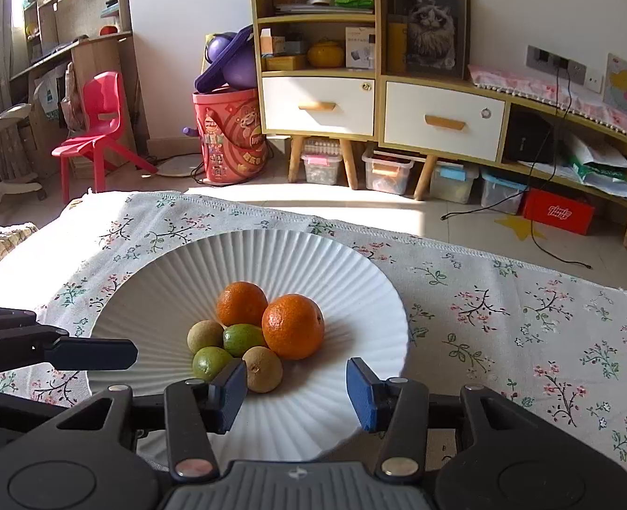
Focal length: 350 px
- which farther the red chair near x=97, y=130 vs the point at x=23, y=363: the red chair near x=97, y=130
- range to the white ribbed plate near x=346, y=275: 26.2 cm
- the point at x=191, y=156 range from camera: 152.3 cm
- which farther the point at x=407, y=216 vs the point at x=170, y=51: the point at x=170, y=51
